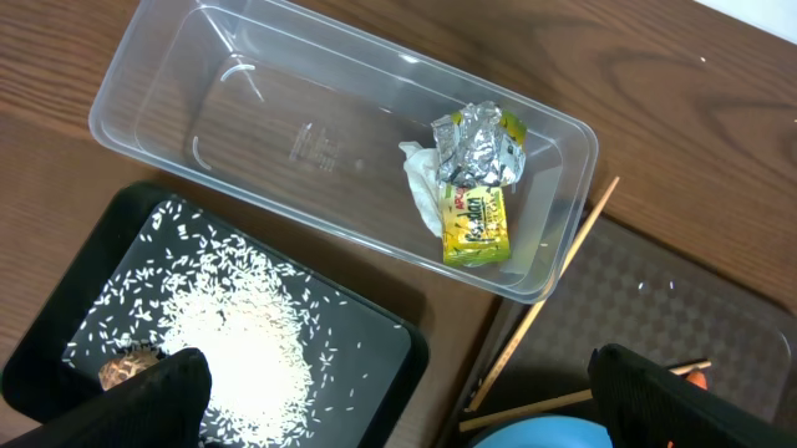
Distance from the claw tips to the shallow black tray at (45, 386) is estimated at 36 centimeters.
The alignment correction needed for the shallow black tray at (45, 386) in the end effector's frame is 28 centimeters left and 18 centimeters down.
